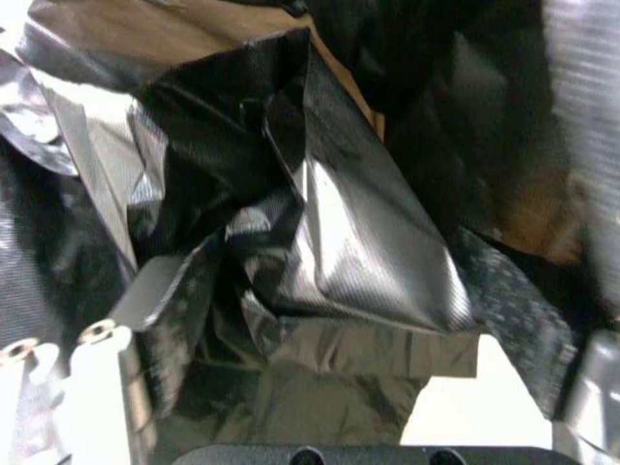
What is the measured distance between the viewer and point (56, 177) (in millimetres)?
173

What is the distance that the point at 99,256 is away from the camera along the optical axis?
6.68 inches

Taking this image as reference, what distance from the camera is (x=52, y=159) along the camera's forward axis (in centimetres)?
17.0

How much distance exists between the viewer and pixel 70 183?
17.6 cm

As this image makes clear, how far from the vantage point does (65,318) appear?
0.156 m

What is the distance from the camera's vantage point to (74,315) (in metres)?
0.158

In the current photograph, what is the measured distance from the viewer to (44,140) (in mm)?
169
